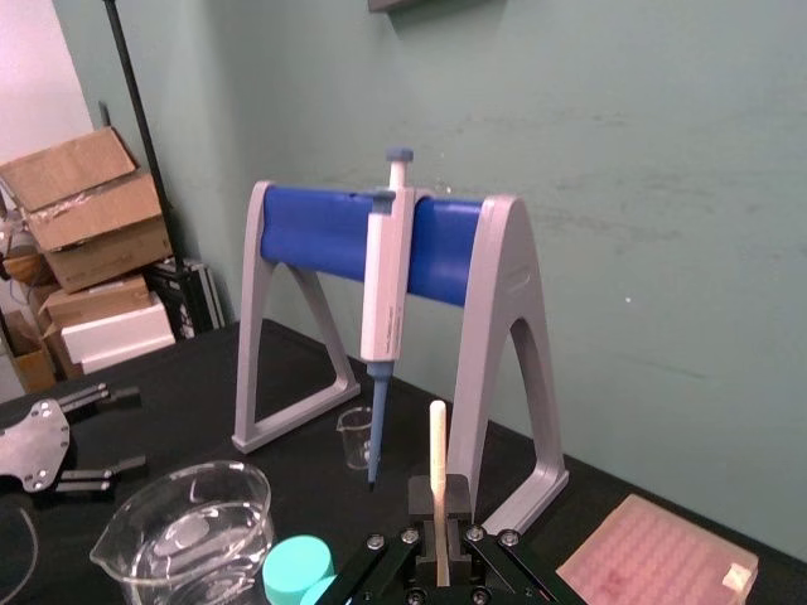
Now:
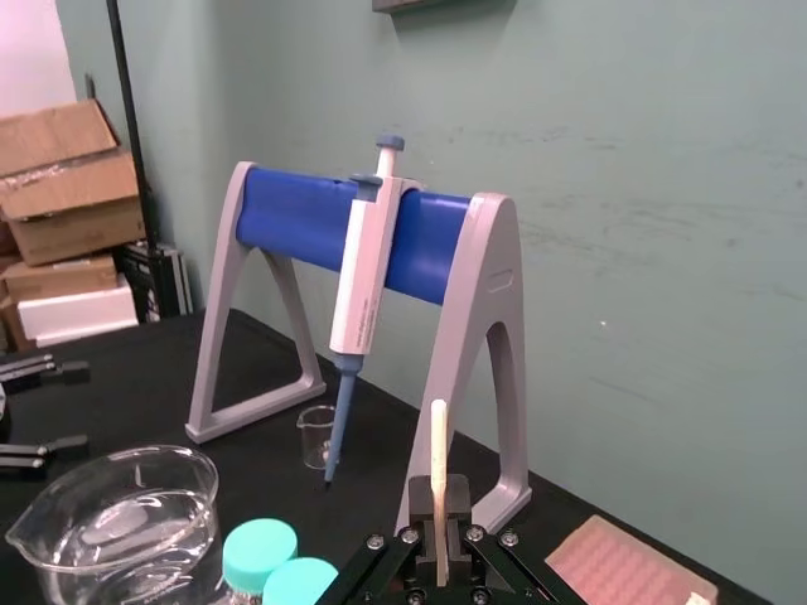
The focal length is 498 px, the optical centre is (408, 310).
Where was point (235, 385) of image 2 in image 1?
[273, 393]
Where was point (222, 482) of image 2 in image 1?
[273, 490]
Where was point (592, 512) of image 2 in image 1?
[628, 491]
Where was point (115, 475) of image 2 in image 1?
[177, 492]
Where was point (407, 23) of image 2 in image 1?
[405, 20]
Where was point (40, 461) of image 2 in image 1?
[108, 484]
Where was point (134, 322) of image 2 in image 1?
[170, 338]
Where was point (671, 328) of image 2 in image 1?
[697, 299]
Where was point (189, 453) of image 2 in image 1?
[242, 467]
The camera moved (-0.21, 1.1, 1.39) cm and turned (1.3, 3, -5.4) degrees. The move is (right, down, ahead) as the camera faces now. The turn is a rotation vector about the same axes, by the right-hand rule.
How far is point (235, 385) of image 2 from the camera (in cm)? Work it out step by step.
In image 1: (273, 393)
Lens distortion: small
Corrected for the turn = (273, 393) rotated by (-1.3, -3, 5.4) degrees = (236, 391)
Disparity in y = 391 - 385 = 6 px, too small to triangulate
Estimated depth ≈ 62.9 cm
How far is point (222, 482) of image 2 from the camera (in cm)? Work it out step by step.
In image 1: (273, 490)
Lens distortion: small
Corrected for the turn = (273, 490) rotated by (-1.3, -3, 5.4) degrees = (226, 491)
Disparity in y = 491 - 482 = 9 px, too small to triangulate
Estimated depth ≈ 45.4 cm
